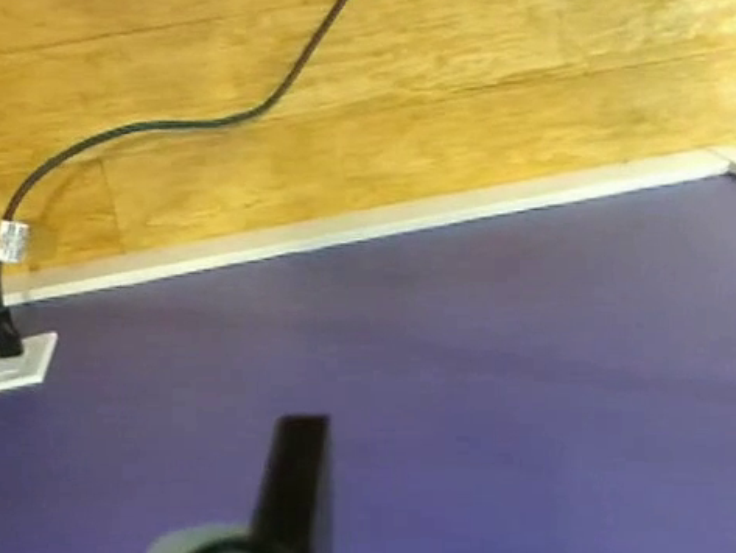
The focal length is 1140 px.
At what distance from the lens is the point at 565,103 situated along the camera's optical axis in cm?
136.7

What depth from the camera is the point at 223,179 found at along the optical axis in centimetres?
132.9

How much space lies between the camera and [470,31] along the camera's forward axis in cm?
132.3

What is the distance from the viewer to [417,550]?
0.673m

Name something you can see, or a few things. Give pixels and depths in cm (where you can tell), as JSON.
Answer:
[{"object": "black cord", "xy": [201, 122]}, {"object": "outlet", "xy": [25, 371], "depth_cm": 107.1}]

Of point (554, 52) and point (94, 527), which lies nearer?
point (94, 527)

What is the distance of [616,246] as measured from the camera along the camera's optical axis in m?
1.156

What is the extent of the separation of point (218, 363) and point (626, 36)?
2.168 feet

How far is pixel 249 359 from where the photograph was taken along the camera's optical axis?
1.016 meters

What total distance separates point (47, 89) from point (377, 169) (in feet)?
1.235

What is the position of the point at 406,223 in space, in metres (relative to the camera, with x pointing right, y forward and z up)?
(0.046, 1.327, 0.060)

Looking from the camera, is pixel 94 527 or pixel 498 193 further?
pixel 498 193

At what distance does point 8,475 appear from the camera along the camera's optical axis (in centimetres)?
86.2

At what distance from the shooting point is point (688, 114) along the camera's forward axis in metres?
1.399

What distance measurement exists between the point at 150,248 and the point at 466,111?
1.316 feet

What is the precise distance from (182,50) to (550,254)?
46.1cm

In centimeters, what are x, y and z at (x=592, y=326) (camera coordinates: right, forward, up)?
(19.1, 96.7, -4.3)

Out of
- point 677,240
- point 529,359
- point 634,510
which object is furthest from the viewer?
point 677,240
